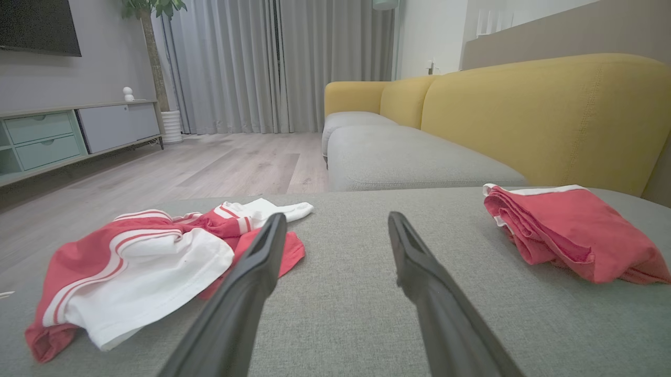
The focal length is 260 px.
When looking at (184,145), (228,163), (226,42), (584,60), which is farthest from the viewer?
(226,42)

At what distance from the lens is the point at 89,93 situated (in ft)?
6.974

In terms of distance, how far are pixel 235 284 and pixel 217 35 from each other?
4102 millimetres

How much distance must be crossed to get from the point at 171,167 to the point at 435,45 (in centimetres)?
240.7

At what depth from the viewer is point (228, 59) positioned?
3348 millimetres

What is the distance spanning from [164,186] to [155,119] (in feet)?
4.378

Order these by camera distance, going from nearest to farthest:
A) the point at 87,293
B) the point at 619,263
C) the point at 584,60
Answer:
the point at 87,293
the point at 619,263
the point at 584,60

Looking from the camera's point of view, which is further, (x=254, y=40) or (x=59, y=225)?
(x=254, y=40)

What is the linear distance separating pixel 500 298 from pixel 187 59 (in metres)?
4.198

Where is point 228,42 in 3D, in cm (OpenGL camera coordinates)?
(-138.8, 204.8, -327.3)

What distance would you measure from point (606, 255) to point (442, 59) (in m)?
2.221

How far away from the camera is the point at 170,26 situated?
3.147 metres

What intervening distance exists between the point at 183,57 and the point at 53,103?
1.878 metres

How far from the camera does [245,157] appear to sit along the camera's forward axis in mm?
2331

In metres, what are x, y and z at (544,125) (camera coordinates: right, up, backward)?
(0.612, 0.218, -0.730)

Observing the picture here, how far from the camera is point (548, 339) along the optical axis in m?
0.203

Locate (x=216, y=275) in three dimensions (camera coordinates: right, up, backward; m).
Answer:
(-0.109, -0.070, -0.234)

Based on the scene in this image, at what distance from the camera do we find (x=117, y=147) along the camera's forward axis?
2.022m

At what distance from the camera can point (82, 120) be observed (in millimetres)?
1699

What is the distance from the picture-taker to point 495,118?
0.947m

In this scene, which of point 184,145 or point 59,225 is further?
point 184,145

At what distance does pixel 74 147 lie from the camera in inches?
65.25

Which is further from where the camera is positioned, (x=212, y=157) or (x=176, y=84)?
(x=176, y=84)
